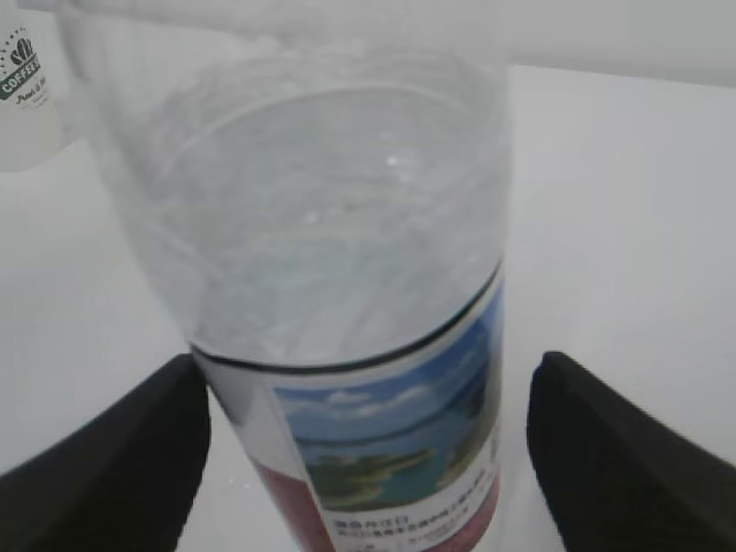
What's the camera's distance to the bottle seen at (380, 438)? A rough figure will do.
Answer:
4 in.
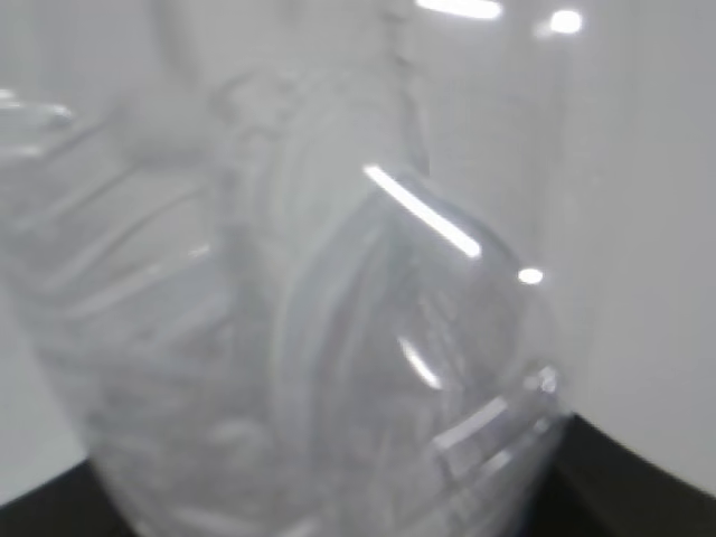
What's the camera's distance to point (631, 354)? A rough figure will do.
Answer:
12 in.
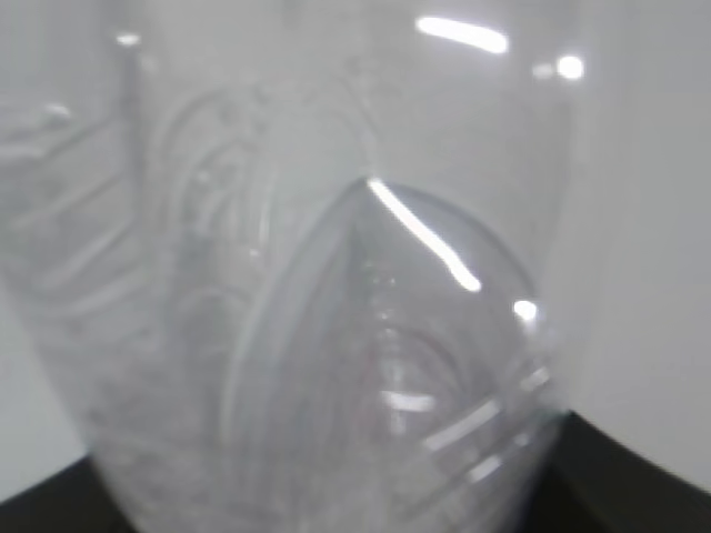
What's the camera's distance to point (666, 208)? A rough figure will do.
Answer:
14 in.
